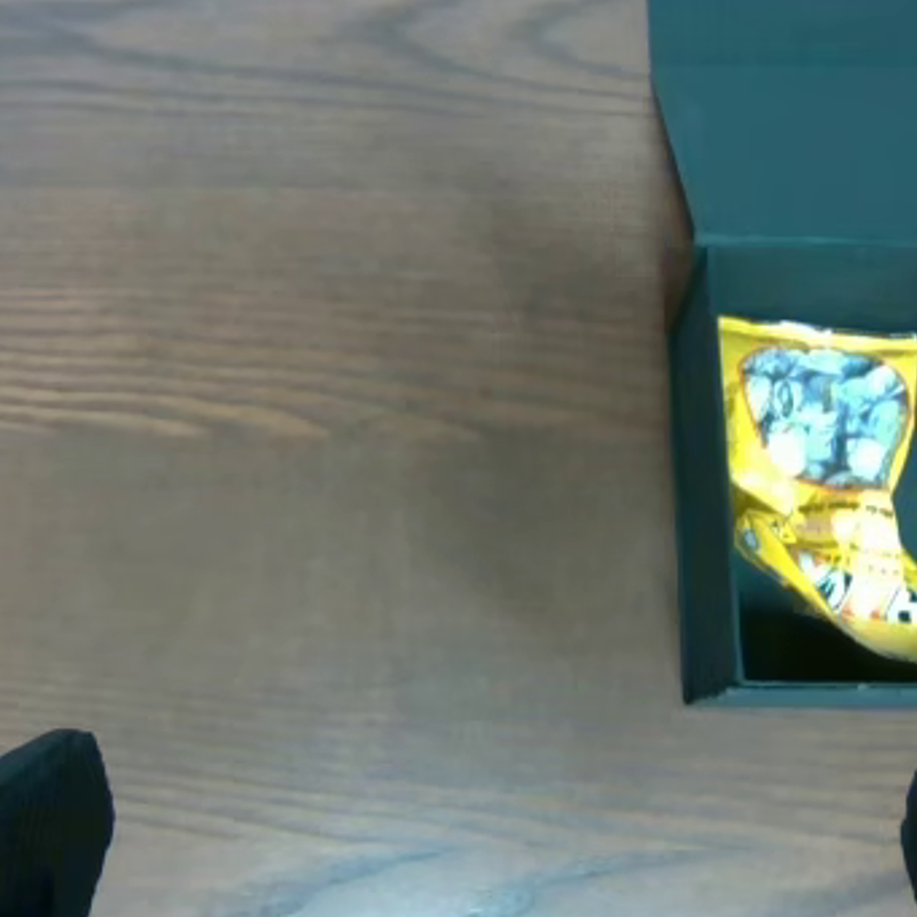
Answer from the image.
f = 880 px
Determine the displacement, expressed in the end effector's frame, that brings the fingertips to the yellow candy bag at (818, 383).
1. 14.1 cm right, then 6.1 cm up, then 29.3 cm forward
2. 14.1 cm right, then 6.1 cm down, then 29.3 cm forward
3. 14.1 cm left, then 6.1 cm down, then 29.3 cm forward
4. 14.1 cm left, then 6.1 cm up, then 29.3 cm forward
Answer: 2
